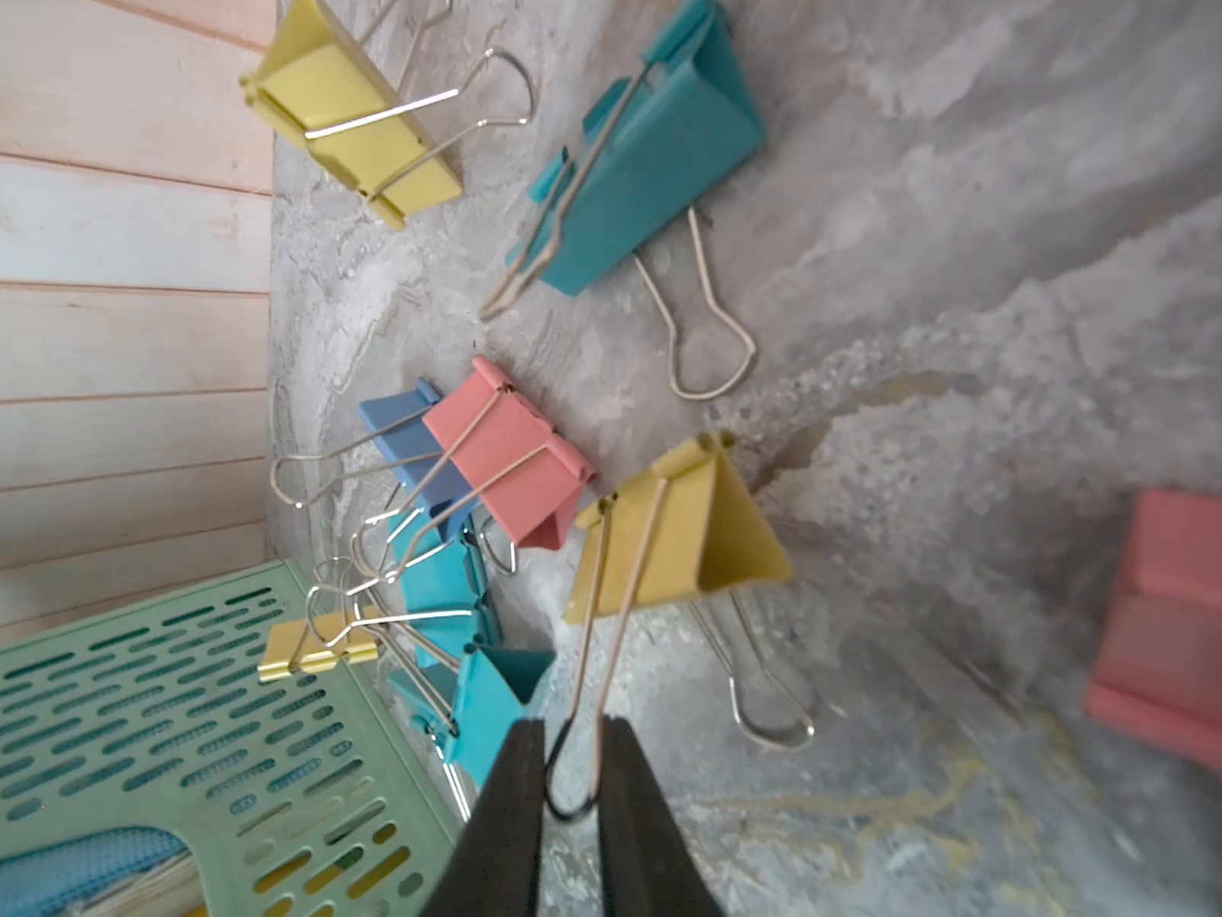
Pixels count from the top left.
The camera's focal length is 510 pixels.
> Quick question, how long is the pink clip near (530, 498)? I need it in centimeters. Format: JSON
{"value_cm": 5.1}
